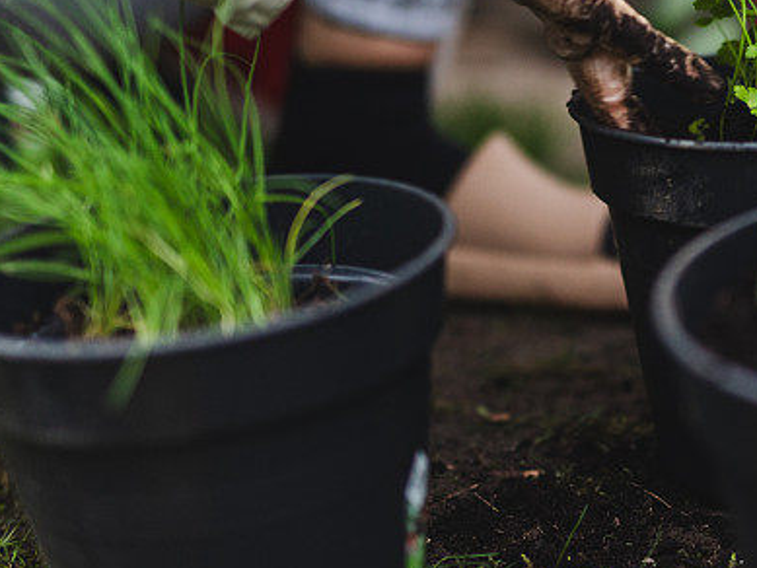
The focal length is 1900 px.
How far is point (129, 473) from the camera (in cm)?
69.7
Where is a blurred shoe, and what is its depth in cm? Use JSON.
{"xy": [528, 236], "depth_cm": 116.5}
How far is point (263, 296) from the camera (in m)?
0.757
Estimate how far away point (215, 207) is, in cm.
76.7
